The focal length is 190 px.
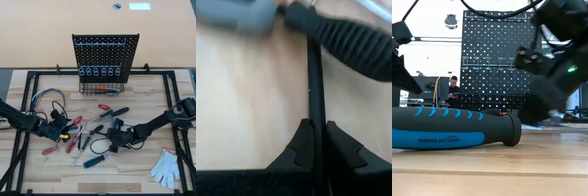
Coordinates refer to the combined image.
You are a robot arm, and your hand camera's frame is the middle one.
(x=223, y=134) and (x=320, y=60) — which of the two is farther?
(x=320, y=60)

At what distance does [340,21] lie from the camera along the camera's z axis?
0.10m

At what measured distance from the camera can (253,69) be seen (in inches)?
4.38

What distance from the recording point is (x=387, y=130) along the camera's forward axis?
10.2 cm

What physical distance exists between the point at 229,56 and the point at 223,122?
0.132 feet

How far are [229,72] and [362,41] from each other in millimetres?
76

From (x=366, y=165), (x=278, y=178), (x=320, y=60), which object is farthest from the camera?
(x=320, y=60)

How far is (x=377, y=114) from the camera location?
0.348 feet

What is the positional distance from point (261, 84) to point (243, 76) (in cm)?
1.1

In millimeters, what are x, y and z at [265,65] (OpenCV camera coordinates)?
(-17, -19, 113)

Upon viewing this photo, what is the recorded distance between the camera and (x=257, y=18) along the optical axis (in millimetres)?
115

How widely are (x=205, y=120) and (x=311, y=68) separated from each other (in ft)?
0.21

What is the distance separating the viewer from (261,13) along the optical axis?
11.5 centimetres

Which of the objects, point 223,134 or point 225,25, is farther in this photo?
point 225,25

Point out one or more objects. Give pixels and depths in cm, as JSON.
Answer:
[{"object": "black ribbed screwdriver handle", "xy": [359, 48], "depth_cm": 9.7}, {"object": "grey handle", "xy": [218, 11], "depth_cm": 11.4}, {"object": "thin dark key", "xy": [316, 81], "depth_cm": 10.7}]

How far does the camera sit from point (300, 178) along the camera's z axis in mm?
34

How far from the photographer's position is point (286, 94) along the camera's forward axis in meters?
0.11

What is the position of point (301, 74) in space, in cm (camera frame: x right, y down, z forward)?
(0.5, -1.4, 11.4)
